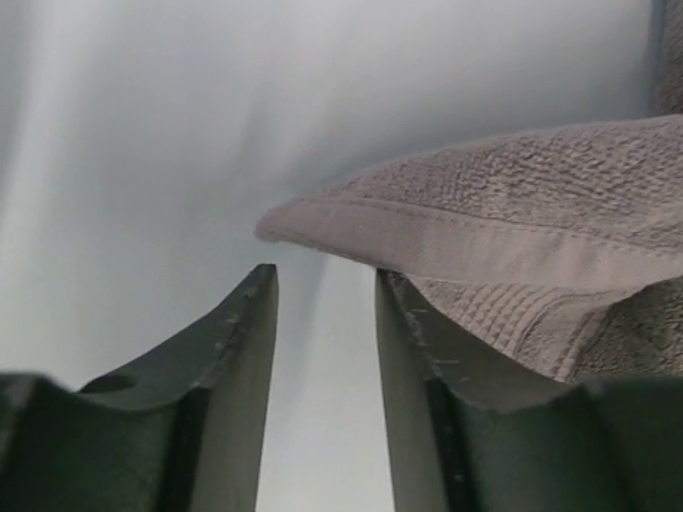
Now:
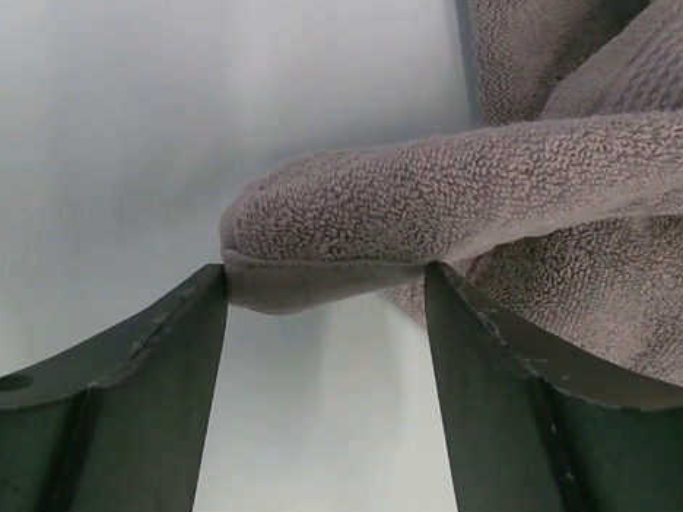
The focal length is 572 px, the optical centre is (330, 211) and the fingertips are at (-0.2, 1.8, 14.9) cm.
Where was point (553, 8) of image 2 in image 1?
out of view
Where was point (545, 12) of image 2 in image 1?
out of view
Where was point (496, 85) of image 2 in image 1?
[669, 82]
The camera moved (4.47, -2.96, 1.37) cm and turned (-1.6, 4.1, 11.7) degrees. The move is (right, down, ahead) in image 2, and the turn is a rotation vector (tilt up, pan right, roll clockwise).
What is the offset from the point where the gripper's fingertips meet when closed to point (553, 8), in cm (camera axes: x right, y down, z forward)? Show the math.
Match in image 1: out of view, so can't triangulate
Depth by eye ≈ 19.2 cm
Right of the camera = (x − centre x) × depth / focal length = (553 − 330) × 19.2 / 572 = 7.5 cm
Down from the camera = (y − centre y) × depth / focal length = (8 − 211) × 19.2 / 572 = -6.8 cm
Offset = (right, down, depth) − fingertips = (7.5, -6.8, 19.2) − (-0.2, 1.8, 14.9) = (7.7, -8.6, 4.3) cm
Between the fingers? no
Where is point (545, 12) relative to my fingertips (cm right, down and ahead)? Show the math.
Match in image 1: out of view, so can't triangulate
Depth by eye ≈ 19.2 cm
Right of the camera = (x − centre x) × depth / focal length = (545 − 330) × 19.2 / 572 = 7.2 cm
Down from the camera = (y − centre y) × depth / focal length = (12 − 211) × 19.2 / 572 = -6.7 cm
Offset = (right, down, depth) − fingertips = (7.2, -6.7, 19.2) − (-0.2, 1.8, 14.9) = (7.4, -8.5, 4.3) cm
Between the fingers? no
